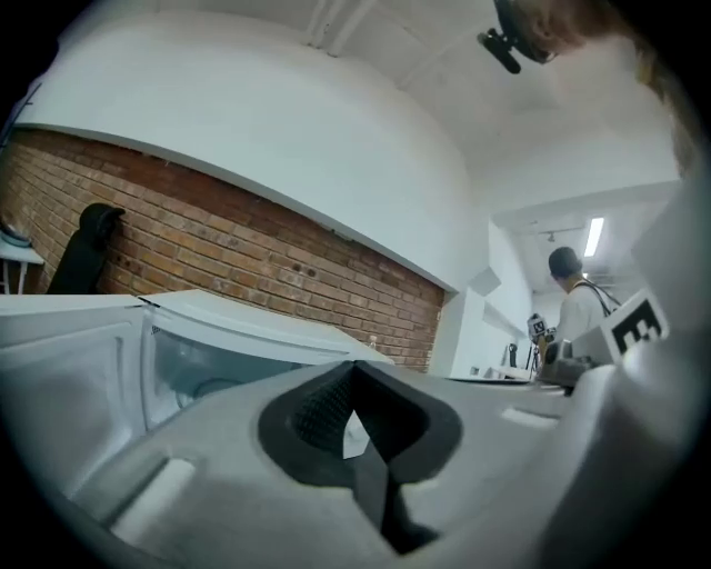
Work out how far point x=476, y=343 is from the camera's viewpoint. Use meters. 1.311 m
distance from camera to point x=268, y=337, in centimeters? 23.2 cm
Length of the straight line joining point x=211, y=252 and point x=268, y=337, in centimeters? 57.9 cm
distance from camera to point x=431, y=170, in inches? 41.8 in
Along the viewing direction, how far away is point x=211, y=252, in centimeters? 54.3 cm
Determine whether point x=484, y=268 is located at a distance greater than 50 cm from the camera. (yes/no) Yes
